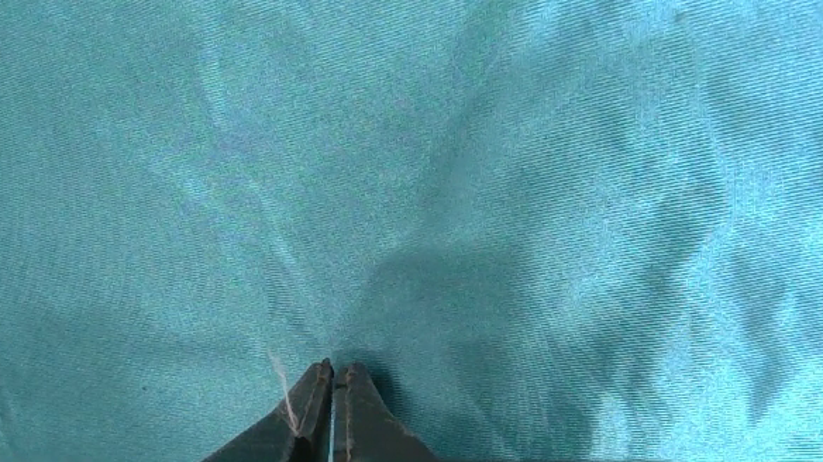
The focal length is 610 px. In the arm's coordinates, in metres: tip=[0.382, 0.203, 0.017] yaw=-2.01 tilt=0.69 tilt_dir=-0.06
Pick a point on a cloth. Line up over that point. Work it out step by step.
Cloth: pixel (554, 185)
Going straight down, the gripper lands at: (335, 372)
Offset right in the image ~ 0.049 m
Offset up in the image ~ 0.047 m
Image right, in the arm's axes = (cos(yaw), sin(yaw)) = (cos(-2.01), sin(-2.01)) = (-0.425, -0.905)
Image up, in the arm's axes = (-sin(yaw), cos(yaw)) = (0.905, -0.425)
Move = offset right * image right + offset up * image up = 0.049 * (-0.425, -0.905) + 0.047 * (0.905, -0.425) = (0.022, -0.064) m
Target = tip + move = (0.382, 0.203) + (0.022, -0.064) = (0.404, 0.139) m
Distance to move = sqrt(0.022**2 + (-0.064)**2) = 0.068 m
Lined up to begin with (within 0.02 m)? 0.068 >= 0.02, so no
